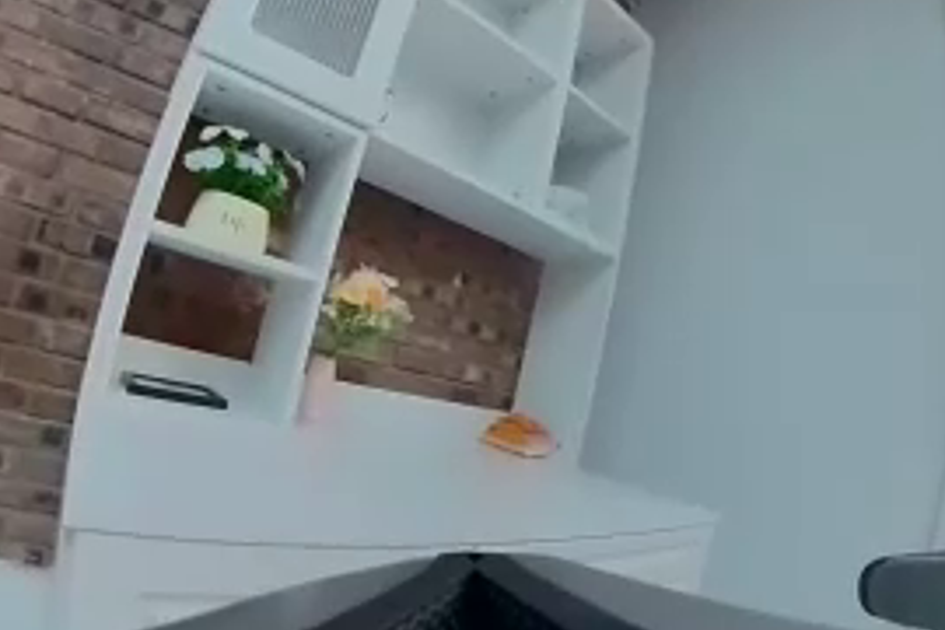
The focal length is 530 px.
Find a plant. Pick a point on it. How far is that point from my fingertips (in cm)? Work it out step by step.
Where the fingertips would meet: pixel (508, 544), depth ≈ 11.0 cm
Plant: pixel (236, 166), depth ≈ 74.2 cm
Ahead = object depth − fingertip depth = 74.2 − 11.0 = 63.2 cm
Right of the fingertips ≈ -36.2 cm
Down from the fingertips ≈ -25.7 cm
Straight-line distance = √(ahead² + right² + down²) = √(63.2² + (-36.2)² + (-25.7)²) = 77.2 cm
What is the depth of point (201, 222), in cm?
72.8
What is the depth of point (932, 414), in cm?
91.3
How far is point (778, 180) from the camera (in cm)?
130.7
